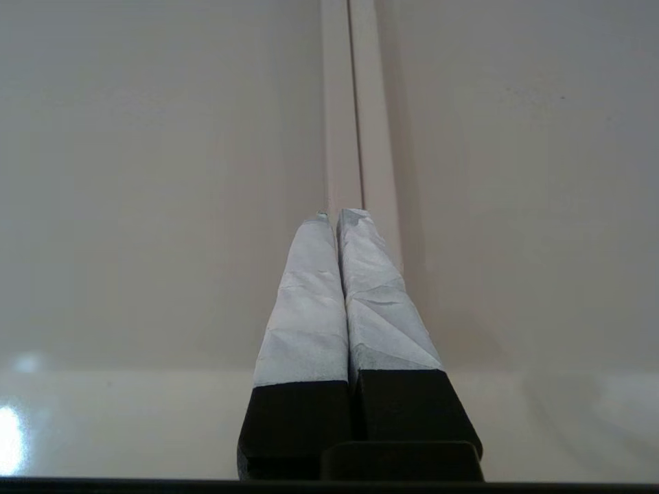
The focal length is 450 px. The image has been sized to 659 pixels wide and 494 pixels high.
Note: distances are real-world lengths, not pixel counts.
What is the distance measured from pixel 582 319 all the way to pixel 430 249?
5.3 cm

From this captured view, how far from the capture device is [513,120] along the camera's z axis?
0.590 feet

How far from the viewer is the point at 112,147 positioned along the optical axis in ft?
0.546

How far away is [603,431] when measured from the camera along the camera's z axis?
0.139 metres

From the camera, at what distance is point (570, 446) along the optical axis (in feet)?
0.447

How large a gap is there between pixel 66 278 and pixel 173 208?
4.4 centimetres

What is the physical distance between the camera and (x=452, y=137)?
176mm

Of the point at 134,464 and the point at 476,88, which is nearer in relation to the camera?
the point at 134,464

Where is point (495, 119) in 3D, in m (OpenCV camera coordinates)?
(0.064, -0.050, 0.180)

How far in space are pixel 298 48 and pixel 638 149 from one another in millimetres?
139

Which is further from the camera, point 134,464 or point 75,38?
point 75,38

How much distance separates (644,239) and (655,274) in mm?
13

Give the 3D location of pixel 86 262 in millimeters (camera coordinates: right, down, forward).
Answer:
(-85, 5, 150)

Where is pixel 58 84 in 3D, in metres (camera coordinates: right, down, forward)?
(-0.112, -0.067, 0.175)

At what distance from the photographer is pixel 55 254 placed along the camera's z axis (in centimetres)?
15.0

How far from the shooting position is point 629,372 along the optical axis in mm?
147

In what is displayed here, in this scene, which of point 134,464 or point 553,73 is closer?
point 134,464

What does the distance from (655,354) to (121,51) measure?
0.747ft

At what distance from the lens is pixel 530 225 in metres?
0.164

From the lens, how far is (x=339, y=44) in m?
0.178

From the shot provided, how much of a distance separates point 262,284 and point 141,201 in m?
0.055
